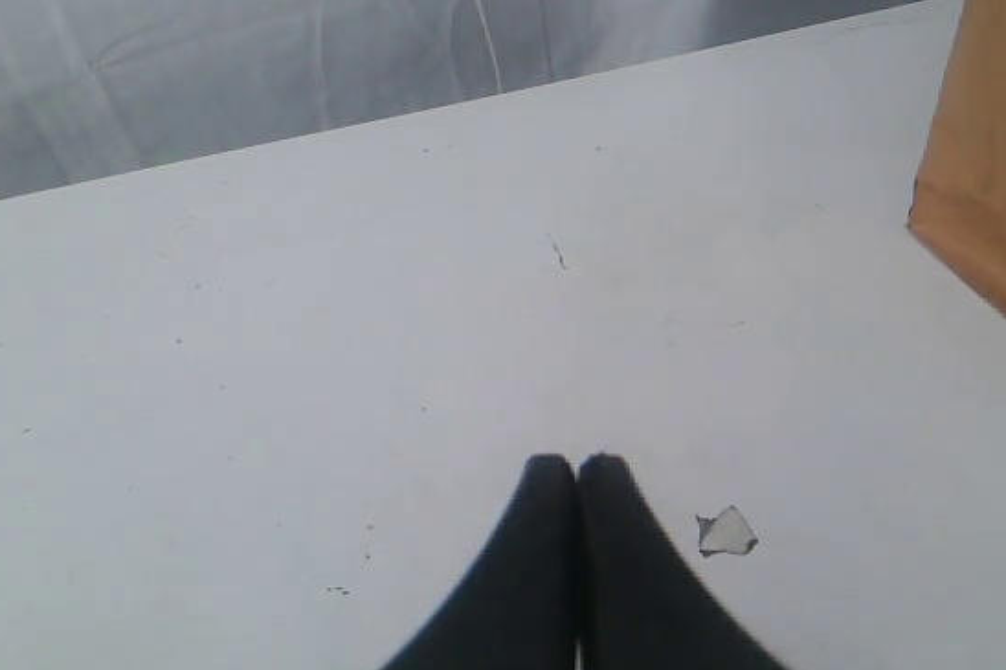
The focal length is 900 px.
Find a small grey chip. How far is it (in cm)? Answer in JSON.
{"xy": [726, 533], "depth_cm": 32.6}
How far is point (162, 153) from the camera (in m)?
0.796
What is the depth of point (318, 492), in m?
0.374
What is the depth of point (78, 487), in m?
0.398
